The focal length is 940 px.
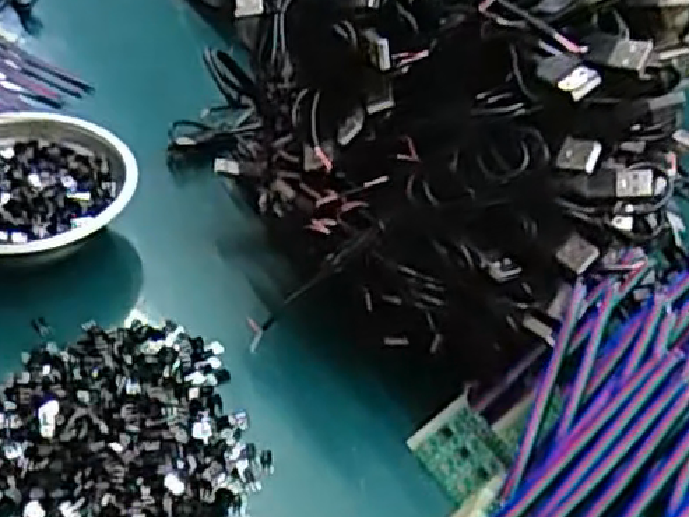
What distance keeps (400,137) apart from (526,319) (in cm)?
9.7

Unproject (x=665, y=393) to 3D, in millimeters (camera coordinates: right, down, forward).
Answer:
(119, 50, 362)

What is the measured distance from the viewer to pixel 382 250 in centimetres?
41.8

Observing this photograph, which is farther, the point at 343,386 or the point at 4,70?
the point at 4,70

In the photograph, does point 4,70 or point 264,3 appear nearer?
point 264,3

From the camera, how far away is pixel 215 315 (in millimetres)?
528

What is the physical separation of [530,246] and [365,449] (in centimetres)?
11.4

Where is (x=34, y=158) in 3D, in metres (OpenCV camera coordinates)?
(-0.181, -0.058, 0.535)

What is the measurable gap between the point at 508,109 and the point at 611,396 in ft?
0.39

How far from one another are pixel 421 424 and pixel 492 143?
0.13 m

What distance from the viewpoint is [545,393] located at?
1.304 ft

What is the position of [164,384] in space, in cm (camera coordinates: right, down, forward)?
(-8.3, 5.8, 42.7)

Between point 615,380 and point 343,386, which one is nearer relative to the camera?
point 615,380

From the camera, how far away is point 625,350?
0.38m

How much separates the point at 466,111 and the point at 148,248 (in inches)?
8.81

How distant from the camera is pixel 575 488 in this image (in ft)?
1.20

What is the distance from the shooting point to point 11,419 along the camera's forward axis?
0.40m

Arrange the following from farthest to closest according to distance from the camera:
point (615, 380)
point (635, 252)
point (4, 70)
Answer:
point (4, 70)
point (635, 252)
point (615, 380)

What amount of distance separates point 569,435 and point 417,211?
11.0 cm

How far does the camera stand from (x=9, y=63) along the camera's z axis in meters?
0.67

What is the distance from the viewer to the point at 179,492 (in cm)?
38.2

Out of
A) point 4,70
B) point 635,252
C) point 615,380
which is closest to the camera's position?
point 615,380

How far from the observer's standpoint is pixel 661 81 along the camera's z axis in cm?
38.9
